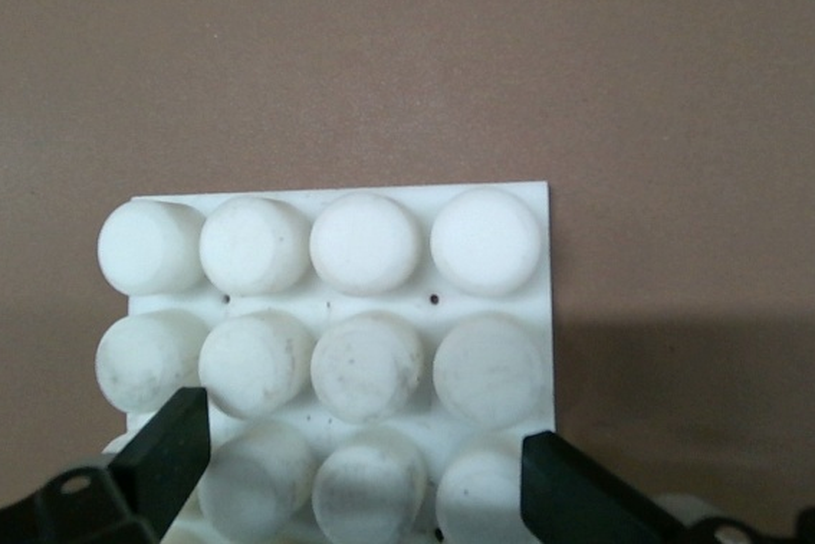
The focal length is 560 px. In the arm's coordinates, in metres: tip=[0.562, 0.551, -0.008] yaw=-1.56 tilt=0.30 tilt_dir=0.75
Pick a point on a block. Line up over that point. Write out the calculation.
Block: pixel (361, 328)
Where the gripper would land: (380, 403)
Offset right in the image ≈ 0.002 m
Offset up in the image ≈ 0.025 m
Image right, in the arm's axes = (cos(yaw), sin(yaw)) = (cos(-1.56), sin(-1.56)) = (0.011, -1.000)
Image up, in the arm's axes = (-sin(yaw), cos(yaw)) = (1.000, 0.011)
Move = offset right · image right + offset up · image up = 0.002 · (0.011, -1.000) + 0.025 · (1.000, 0.011) = (0.025, -0.002) m
Target = tip + move = (0.562, 0.551) + (0.025, -0.002) = (0.587, 0.549) m
Distance to move = √(0.025² + (-0.002)²) = 0.025 m
Lined up before moving (within 0.02 m)? 0.025 ≥ 0.02, so no
